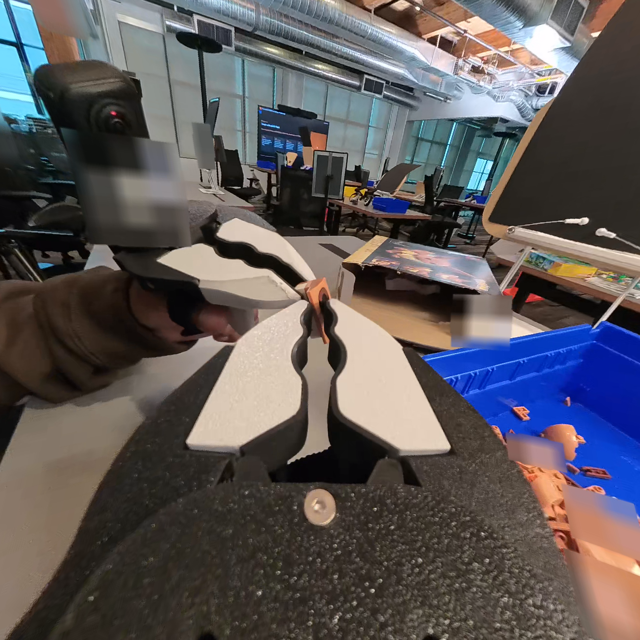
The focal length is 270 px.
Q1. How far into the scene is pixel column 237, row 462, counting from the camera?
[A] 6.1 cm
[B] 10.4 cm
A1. A

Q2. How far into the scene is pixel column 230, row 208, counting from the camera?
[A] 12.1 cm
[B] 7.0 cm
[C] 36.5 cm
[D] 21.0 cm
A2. D

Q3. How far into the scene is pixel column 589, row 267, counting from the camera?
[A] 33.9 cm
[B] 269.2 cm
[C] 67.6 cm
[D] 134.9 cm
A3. D

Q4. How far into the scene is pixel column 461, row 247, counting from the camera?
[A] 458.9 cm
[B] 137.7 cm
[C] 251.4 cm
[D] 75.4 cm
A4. A

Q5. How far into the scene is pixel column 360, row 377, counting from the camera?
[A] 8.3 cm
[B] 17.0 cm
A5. A

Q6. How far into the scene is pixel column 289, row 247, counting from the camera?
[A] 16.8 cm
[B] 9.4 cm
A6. A

